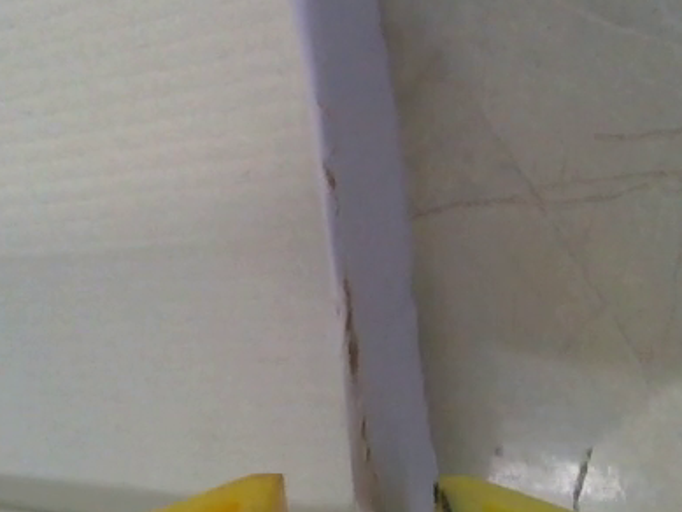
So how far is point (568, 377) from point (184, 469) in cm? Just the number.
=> 8.3
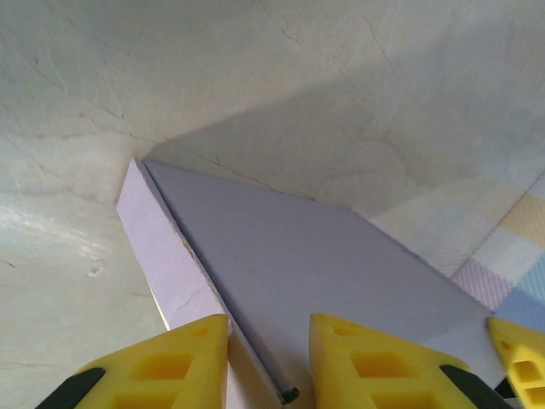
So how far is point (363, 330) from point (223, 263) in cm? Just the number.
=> 5.5
